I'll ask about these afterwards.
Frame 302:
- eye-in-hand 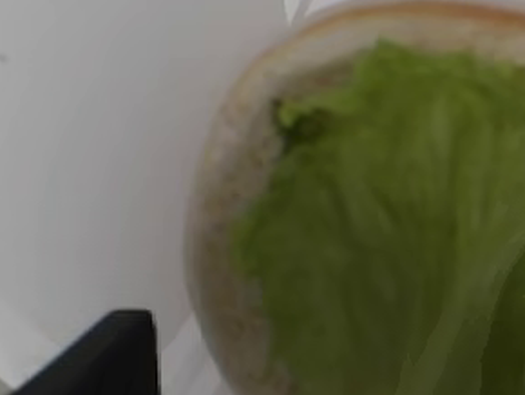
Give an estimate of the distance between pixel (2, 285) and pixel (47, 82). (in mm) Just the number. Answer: 43
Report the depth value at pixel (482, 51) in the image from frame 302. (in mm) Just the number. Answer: 126
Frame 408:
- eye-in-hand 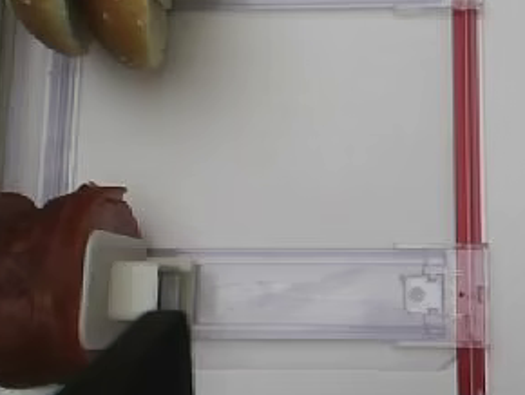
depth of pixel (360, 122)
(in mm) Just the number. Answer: 346
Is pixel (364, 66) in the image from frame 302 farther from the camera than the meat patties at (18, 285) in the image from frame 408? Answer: no
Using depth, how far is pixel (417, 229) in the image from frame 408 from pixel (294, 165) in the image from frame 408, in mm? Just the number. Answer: 55
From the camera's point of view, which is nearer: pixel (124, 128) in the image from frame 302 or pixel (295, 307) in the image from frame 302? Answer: pixel (295, 307) in the image from frame 302
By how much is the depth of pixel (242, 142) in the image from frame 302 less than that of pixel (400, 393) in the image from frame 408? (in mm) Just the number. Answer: 189
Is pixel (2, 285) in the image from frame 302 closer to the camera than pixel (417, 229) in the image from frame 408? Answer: yes
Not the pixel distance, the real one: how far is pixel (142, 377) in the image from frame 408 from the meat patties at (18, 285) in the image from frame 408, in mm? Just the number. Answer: 210
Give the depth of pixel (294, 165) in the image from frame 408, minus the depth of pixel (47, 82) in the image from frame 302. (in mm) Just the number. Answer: 187
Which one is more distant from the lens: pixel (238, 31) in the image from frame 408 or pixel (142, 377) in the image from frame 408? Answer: pixel (238, 31) in the image from frame 408
